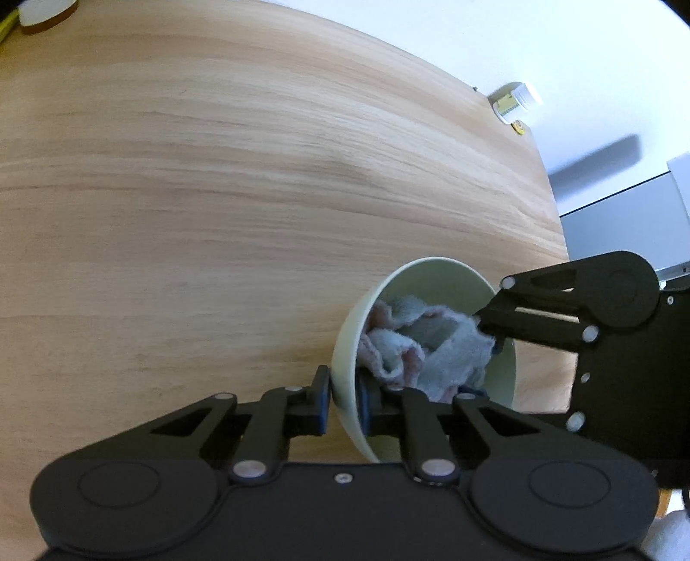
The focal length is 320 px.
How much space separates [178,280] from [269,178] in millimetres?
91

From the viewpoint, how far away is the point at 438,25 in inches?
11.58

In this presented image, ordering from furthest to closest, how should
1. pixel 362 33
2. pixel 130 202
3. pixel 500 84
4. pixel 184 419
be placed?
pixel 500 84
pixel 362 33
pixel 130 202
pixel 184 419

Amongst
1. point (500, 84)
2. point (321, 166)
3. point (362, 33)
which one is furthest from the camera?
point (500, 84)

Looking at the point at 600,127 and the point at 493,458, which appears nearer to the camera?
the point at 493,458

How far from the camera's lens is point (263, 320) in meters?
0.178

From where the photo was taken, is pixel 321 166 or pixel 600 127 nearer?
pixel 321 166

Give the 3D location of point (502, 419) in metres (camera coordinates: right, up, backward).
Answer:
(0.043, -0.034, -0.078)

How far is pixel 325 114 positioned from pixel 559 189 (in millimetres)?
675

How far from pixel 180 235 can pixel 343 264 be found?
0.347ft

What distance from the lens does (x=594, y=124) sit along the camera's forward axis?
43.8 cm

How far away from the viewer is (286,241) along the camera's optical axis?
19.8 cm

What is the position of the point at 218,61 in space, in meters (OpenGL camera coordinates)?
(-0.105, 0.191, -0.200)

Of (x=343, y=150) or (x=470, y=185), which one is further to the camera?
(x=470, y=185)

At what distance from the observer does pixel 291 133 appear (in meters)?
0.220

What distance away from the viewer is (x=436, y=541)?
0.132ft

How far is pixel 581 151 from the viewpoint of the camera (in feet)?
1.762

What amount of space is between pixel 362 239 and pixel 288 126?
0.343 feet

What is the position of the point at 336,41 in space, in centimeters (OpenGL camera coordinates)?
(-1.2, 28.7, -28.5)

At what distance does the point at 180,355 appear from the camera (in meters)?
0.148

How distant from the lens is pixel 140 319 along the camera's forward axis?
14.1cm

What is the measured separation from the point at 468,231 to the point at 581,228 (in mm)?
490

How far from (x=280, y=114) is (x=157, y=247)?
0.140 metres
